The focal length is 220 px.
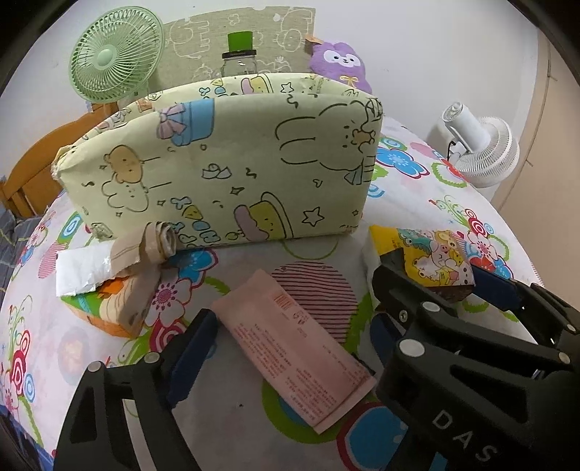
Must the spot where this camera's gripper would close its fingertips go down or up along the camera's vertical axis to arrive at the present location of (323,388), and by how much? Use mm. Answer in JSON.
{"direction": "down", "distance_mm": 31}

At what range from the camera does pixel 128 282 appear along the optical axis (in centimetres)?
10.5

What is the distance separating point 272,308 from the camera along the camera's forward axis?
0.384 feet

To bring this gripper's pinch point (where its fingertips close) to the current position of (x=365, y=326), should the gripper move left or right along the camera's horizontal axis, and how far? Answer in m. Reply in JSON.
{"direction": "right", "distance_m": 0.042}

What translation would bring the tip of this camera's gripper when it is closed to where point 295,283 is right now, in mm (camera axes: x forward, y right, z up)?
(7, 2, 16)

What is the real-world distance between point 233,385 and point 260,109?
13.2 centimetres

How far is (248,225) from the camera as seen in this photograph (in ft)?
0.447

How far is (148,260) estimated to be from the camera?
0.340 feet

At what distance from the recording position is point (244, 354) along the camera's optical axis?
0.355 feet

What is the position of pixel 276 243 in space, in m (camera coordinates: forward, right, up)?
(0.157, -0.011, 0.007)

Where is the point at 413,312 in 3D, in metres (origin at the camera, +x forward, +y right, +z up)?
(0.076, 0.047, -0.023)

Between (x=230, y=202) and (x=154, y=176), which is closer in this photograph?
(x=154, y=176)

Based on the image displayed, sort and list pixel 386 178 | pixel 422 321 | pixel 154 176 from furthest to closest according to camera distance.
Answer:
1. pixel 386 178
2. pixel 154 176
3. pixel 422 321

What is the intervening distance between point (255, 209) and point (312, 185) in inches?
1.42

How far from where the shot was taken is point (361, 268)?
14.5cm

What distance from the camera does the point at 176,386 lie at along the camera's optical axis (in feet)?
0.199

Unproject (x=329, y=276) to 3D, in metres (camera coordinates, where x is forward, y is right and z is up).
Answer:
(0.141, 0.024, -0.015)

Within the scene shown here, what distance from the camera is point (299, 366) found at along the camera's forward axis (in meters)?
0.099

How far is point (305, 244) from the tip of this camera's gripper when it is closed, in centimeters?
5.0

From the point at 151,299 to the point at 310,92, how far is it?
237 millimetres

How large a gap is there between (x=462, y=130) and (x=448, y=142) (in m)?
0.237

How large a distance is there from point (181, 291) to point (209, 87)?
202 mm

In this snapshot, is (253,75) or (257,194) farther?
(253,75)

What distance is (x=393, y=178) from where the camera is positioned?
22.1 centimetres

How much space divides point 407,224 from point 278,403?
16.7 centimetres

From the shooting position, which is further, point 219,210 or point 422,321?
point 219,210

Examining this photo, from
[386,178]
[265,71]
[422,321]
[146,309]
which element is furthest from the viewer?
[265,71]
